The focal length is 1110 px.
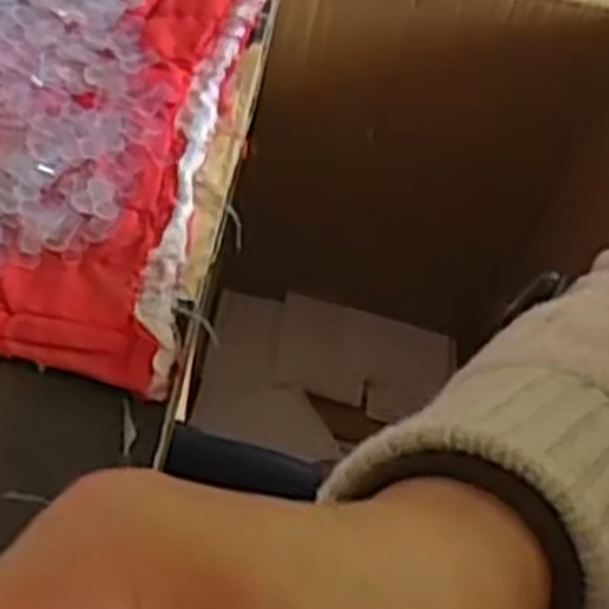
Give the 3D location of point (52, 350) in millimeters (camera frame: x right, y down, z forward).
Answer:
(-86, 16, 375)

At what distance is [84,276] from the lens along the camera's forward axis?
39.4 cm

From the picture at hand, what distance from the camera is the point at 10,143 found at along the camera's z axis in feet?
1.379

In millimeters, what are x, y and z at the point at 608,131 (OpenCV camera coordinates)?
(275, -161, 1062)

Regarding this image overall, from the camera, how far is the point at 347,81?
3.329ft

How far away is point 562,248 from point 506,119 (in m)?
0.214

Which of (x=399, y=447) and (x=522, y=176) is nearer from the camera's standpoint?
(x=399, y=447)

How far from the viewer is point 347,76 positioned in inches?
39.66

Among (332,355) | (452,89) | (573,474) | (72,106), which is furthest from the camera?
(332,355)

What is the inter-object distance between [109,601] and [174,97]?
11.96 inches

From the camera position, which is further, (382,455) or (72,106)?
(72,106)

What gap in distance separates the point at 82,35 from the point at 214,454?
0.214 m

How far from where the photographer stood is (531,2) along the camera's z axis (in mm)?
895

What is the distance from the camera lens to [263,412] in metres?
1.105

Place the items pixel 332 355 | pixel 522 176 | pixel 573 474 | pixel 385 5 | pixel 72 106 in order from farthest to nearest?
1. pixel 332 355
2. pixel 522 176
3. pixel 385 5
4. pixel 72 106
5. pixel 573 474

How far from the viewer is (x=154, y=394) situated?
377 mm

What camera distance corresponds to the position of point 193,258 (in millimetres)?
416

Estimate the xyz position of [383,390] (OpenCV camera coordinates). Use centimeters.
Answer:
(9.0, 10.0, 135.4)

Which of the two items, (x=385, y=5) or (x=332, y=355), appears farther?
(x=332, y=355)

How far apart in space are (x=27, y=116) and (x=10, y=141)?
0.016 metres

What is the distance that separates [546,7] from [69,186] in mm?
591

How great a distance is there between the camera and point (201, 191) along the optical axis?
17.05 inches

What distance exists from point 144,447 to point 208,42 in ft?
0.617
